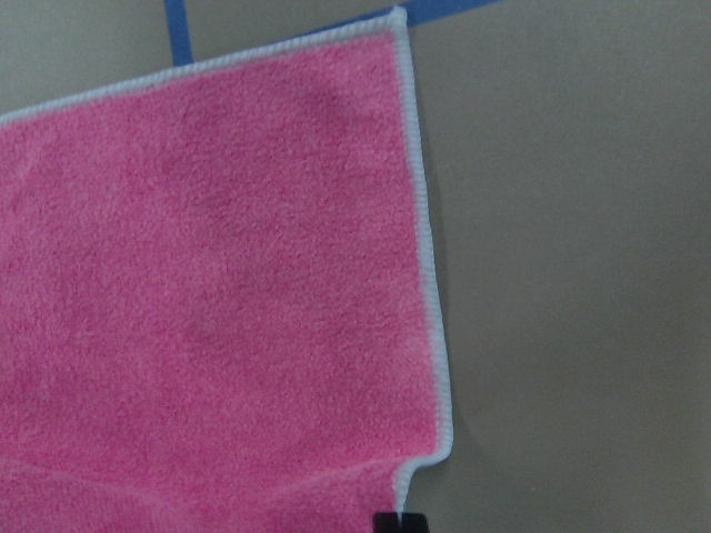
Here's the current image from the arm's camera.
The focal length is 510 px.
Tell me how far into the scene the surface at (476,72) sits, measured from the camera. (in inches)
It's about 7.8 inches away.
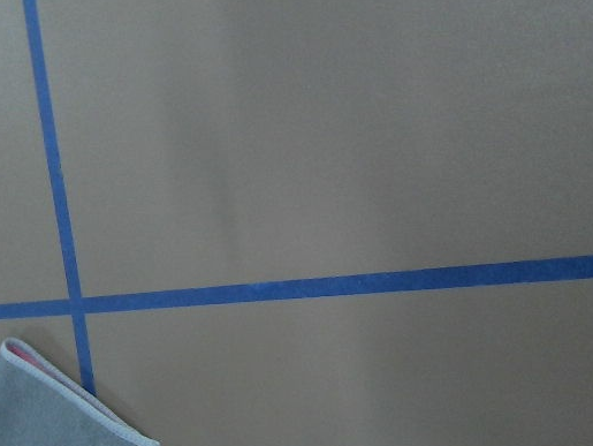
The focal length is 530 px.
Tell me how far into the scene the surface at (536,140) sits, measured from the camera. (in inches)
It's about 9.2 inches away.
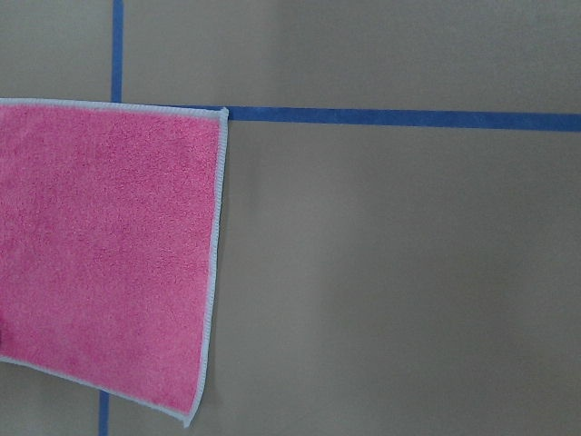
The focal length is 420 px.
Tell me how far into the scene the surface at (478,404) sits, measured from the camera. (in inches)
It's about 10.5 inches away.
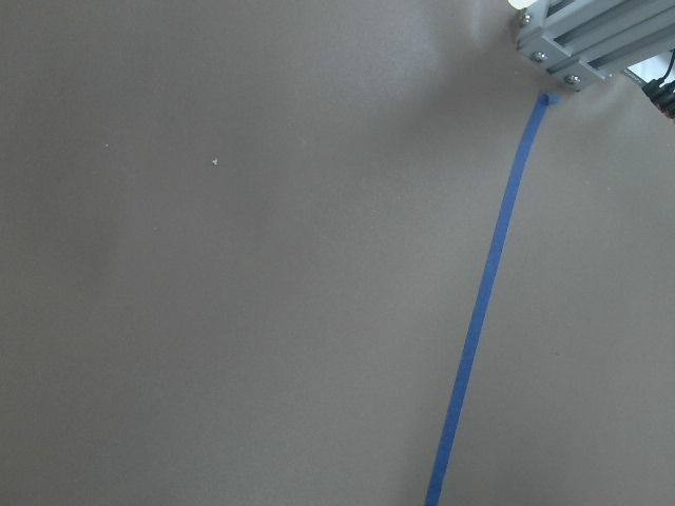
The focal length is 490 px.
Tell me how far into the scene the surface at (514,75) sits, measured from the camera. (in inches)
It's about 13.3 inches away.
